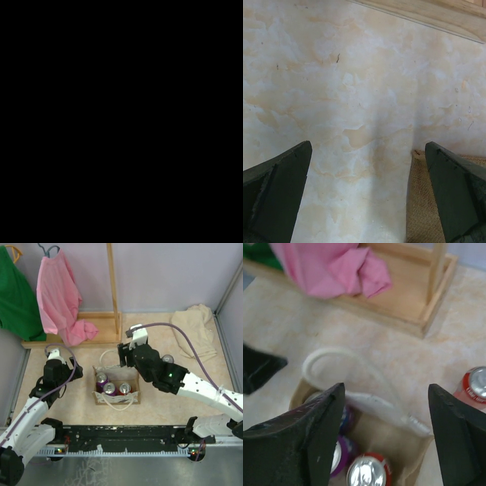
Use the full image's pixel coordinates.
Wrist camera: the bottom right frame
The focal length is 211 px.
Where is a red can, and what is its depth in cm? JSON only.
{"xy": [364, 472], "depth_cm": 28.4}
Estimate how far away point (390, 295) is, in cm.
55.0
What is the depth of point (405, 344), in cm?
49.6
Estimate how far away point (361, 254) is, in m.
0.536
